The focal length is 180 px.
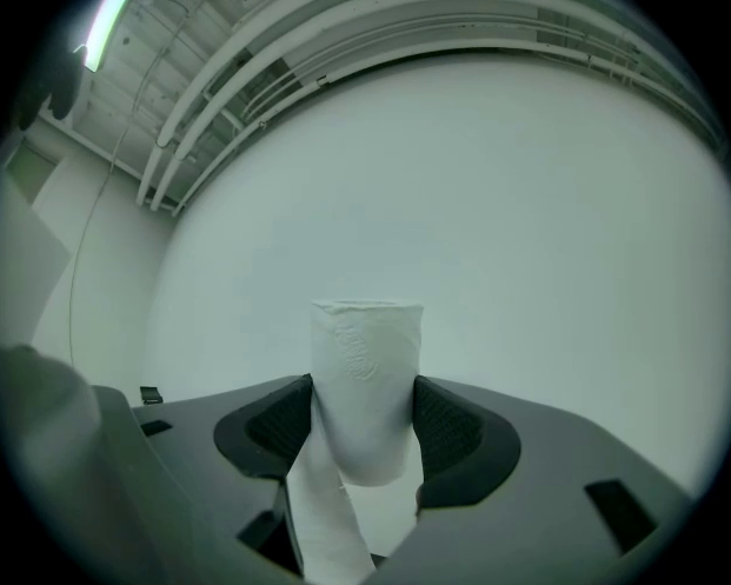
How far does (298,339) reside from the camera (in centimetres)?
23.1

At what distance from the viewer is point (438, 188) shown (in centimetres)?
21.4

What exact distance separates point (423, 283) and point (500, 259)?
0.090 metres

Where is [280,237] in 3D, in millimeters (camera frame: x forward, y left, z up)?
(314, 163, 106)

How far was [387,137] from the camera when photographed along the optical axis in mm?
290

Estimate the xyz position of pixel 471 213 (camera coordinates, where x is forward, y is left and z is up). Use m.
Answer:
(0.187, -0.129, 0.096)

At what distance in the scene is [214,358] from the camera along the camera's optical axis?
30.8 centimetres

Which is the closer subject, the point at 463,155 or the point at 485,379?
the point at 485,379

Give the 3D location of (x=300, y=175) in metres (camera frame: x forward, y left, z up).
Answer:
(0.362, 0.153, 0.276)

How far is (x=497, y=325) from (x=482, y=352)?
0.100 feet

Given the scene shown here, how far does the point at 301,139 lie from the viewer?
1.490ft

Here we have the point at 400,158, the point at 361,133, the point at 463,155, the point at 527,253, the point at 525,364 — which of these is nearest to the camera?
the point at 525,364

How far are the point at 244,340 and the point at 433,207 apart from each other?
0.370 m

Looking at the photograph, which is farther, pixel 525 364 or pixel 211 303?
pixel 211 303

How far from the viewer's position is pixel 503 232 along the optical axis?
0.167m

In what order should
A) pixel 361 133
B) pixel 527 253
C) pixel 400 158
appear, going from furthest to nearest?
pixel 361 133
pixel 400 158
pixel 527 253

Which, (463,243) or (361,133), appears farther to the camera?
(361,133)

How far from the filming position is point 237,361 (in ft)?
0.895

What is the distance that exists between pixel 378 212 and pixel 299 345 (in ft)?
0.707

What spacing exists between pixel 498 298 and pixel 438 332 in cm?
7.1

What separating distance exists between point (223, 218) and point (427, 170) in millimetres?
676

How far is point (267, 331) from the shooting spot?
0.259 m

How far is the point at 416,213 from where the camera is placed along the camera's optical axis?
0.216 metres
